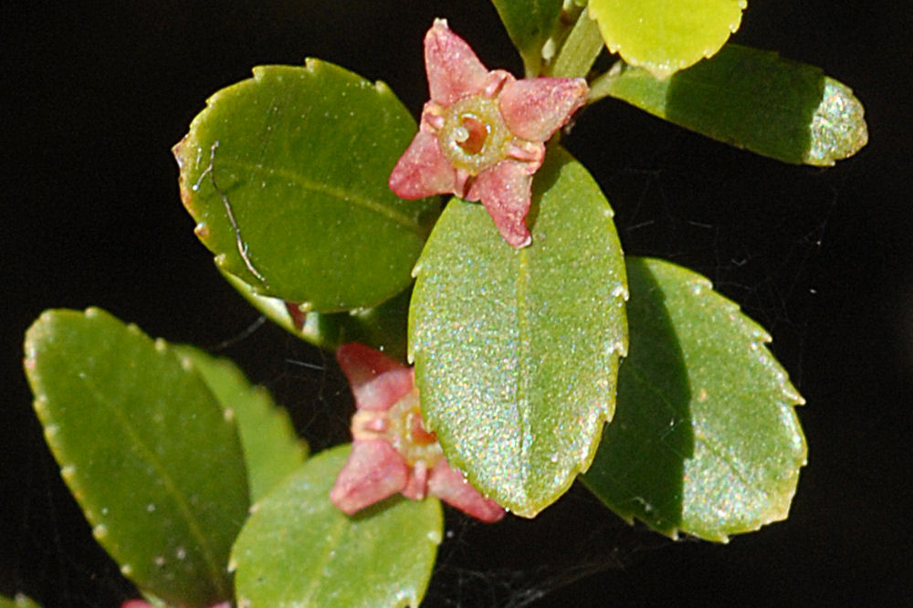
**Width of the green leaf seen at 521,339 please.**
roughly 0.9 centimeters

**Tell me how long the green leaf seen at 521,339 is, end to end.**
1.5 centimeters end to end.

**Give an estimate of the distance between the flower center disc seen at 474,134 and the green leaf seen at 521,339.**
Roughly 0.9 centimeters in a straight line.

